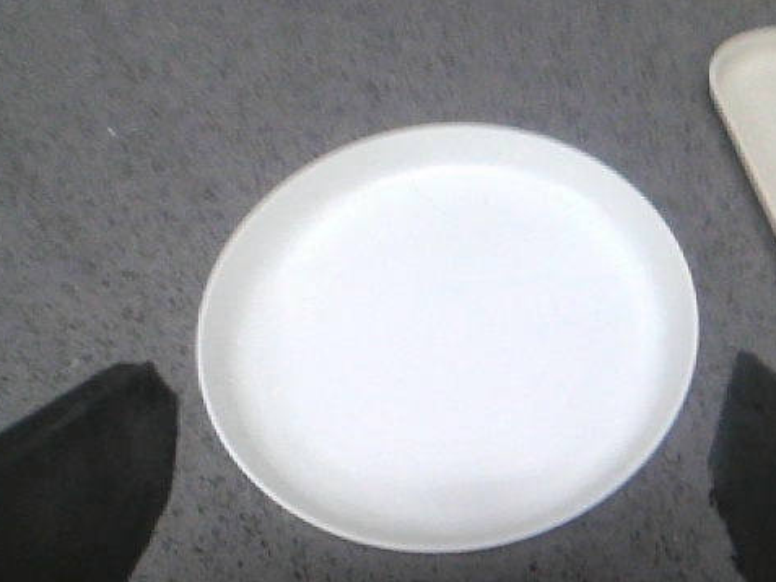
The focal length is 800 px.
Width across the round white plate, please. A rough figure will do.
Answer:
19 centimeters.
In this picture, how far from the camera is the round white plate? A rough figure will do.
Answer:
32 centimeters.
